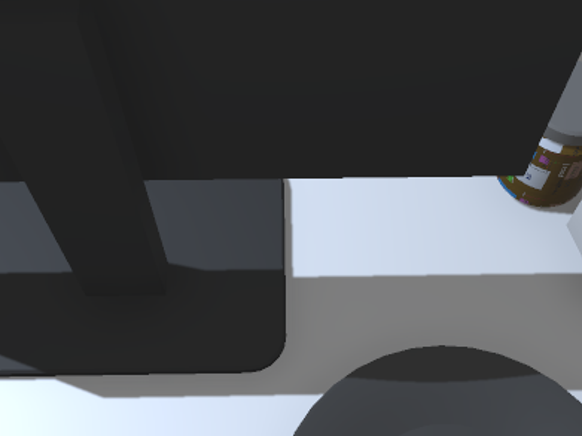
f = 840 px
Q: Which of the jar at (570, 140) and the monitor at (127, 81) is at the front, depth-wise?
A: monitor
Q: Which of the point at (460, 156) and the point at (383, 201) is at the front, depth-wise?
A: point at (460, 156)
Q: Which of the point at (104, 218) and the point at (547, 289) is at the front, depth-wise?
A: point at (104, 218)
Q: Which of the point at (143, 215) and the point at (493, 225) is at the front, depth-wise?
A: point at (143, 215)
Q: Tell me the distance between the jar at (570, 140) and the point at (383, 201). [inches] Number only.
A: 5.7
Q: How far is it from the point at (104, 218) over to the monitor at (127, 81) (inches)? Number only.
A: 3.8
